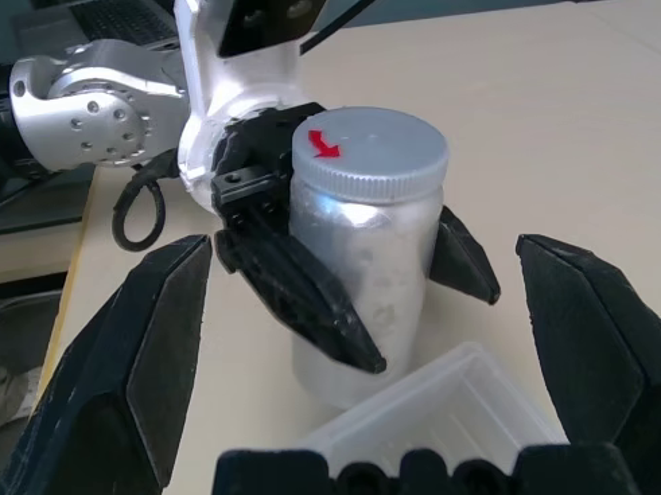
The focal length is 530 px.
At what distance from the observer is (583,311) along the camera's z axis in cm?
9.5

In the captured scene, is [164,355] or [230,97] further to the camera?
[230,97]

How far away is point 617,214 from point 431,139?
28.6 cm

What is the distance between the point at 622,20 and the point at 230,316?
71.0cm

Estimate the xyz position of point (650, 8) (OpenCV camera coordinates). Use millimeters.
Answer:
(469, -350, 764)

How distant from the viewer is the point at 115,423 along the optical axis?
78mm

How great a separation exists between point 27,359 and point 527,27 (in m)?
1.259

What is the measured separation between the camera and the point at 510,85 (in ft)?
1.953

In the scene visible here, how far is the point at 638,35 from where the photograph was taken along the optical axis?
0.686 m

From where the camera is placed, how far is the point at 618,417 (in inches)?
3.27

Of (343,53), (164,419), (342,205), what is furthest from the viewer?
(343,53)

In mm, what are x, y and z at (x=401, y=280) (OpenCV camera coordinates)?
(28, 13, 209)

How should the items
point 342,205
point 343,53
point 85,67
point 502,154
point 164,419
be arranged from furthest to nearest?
point 343,53 > point 502,154 > point 85,67 > point 342,205 > point 164,419

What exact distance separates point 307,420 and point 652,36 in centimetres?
69.1

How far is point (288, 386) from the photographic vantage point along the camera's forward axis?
1.018ft

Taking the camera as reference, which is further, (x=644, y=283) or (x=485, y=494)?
(x=644, y=283)

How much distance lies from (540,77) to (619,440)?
23.76 inches

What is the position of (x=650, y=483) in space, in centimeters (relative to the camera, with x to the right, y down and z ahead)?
(4.7, 3.5, 8.0)

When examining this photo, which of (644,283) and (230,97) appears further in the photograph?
(644,283)

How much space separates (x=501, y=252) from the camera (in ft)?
1.282

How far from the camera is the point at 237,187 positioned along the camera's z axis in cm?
21.5

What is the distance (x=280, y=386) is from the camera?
31.0 centimetres

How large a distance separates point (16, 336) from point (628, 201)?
53.99 inches
